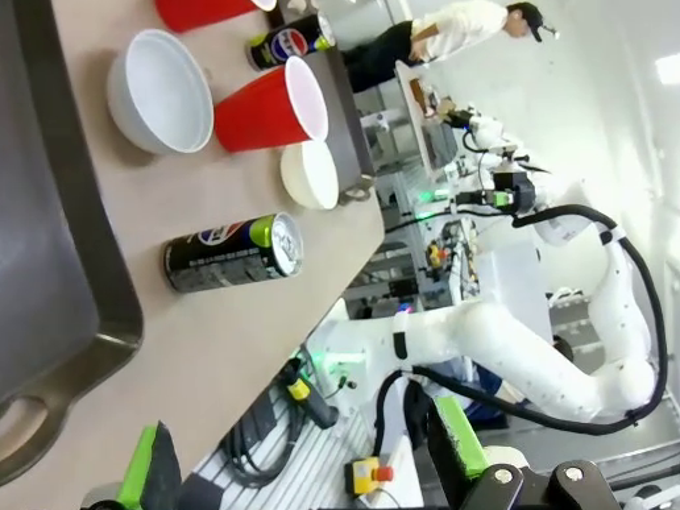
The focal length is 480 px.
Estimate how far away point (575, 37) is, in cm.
338.7
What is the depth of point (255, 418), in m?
0.79
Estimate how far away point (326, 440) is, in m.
1.03
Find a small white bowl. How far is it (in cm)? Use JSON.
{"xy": [157, 87], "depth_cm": 43.3}
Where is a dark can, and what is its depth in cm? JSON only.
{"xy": [257, 249], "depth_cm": 37.5}
